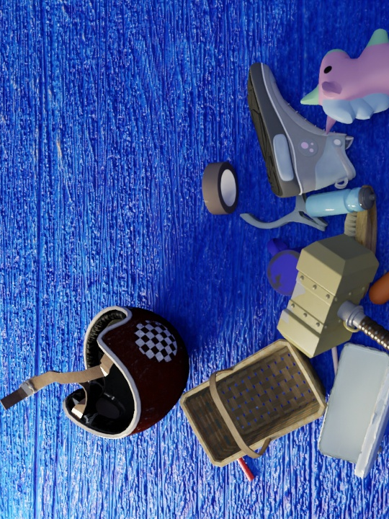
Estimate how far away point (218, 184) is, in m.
1.171
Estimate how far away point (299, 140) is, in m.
1.095
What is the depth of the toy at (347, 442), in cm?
118.3
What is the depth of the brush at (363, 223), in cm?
113.2
